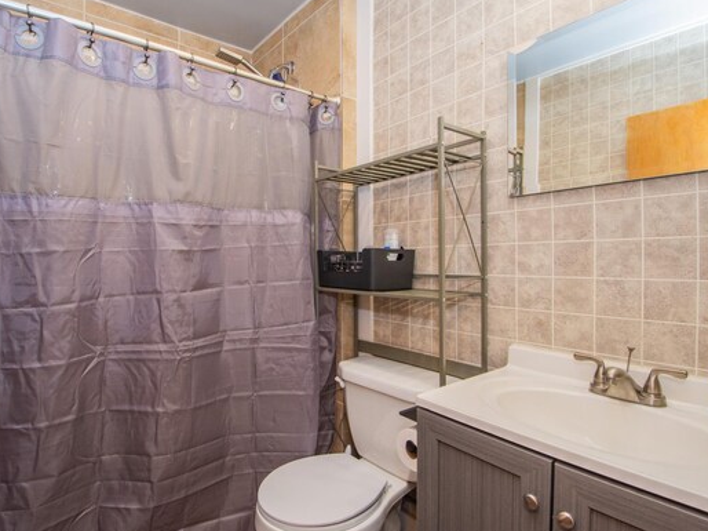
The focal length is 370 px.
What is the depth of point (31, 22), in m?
1.085
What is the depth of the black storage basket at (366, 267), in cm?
137.6
